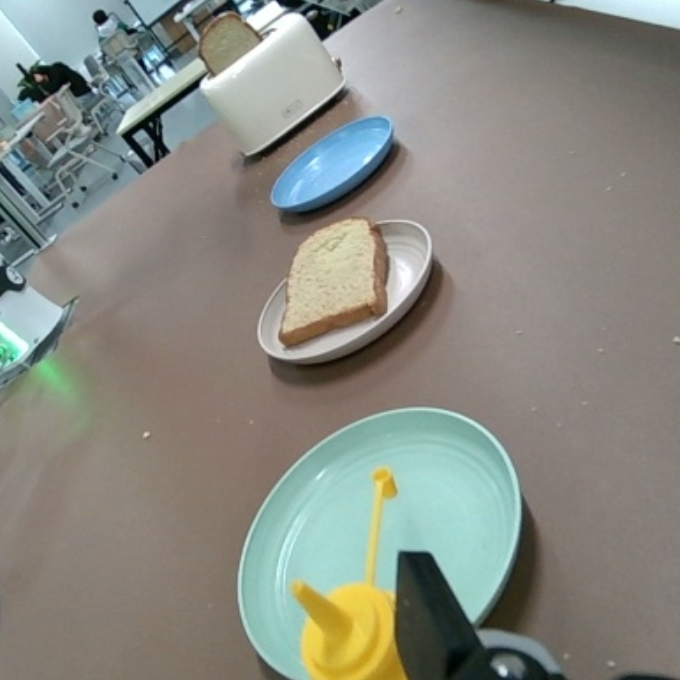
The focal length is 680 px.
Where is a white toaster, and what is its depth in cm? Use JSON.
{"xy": [288, 76], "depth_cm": 119.4}
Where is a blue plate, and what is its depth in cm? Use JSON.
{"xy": [346, 155], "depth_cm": 96.6}
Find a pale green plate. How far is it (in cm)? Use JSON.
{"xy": [457, 508], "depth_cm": 42.8}
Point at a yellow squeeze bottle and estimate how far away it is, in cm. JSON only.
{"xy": [351, 657], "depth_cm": 22.6}
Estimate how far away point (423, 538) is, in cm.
42.6
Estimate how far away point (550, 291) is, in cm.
53.2
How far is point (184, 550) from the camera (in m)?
0.566
